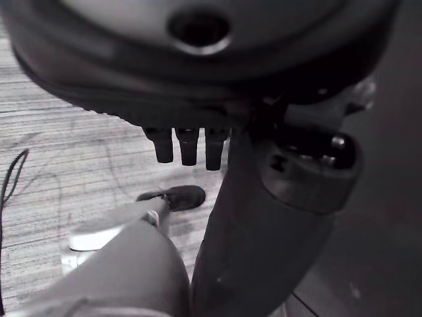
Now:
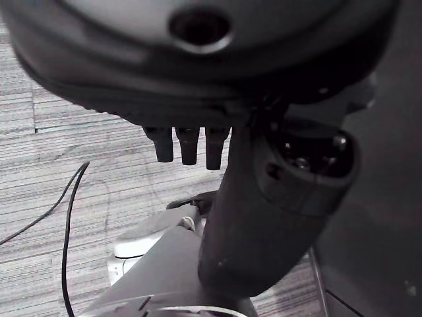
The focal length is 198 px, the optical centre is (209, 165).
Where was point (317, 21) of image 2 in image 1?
on the gripper
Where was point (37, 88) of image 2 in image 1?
hidden
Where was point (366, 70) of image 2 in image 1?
on the gripper
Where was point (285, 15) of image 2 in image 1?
on the gripper
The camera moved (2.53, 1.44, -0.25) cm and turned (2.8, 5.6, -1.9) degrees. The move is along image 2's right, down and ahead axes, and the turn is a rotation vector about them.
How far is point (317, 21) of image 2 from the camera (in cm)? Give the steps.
In image 1: it moves with the camera, so can't triangulate
Estimated depth ~ 4.6 cm
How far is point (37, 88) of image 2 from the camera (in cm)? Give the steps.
In image 1: hidden, so can't triangulate
Estimated depth ~ 16.6 cm
